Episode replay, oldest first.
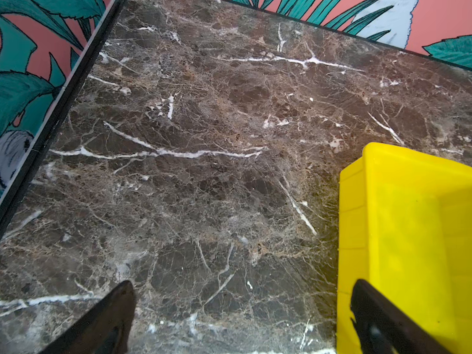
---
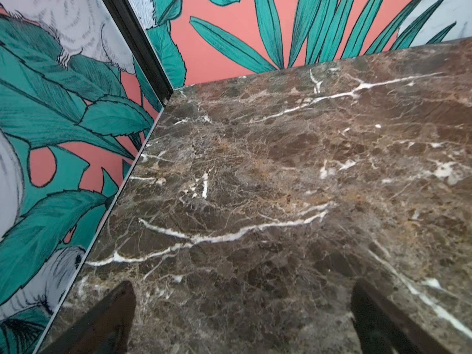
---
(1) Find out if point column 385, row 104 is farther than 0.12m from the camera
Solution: yes
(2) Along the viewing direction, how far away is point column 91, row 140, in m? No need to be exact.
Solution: Roughly 0.35m.
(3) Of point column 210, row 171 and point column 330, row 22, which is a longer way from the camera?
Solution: The farther one is point column 330, row 22.
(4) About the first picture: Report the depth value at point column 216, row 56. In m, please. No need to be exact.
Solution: 0.37m or so.
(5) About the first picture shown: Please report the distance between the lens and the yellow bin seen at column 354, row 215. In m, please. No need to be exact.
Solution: 0.27m or so.
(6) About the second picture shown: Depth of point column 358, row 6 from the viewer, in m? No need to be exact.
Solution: About 0.35m from the camera.
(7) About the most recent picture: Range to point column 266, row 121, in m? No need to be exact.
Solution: Roughly 0.34m from the viewpoint.
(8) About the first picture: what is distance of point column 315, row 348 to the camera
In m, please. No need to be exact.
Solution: Close to 0.26m.
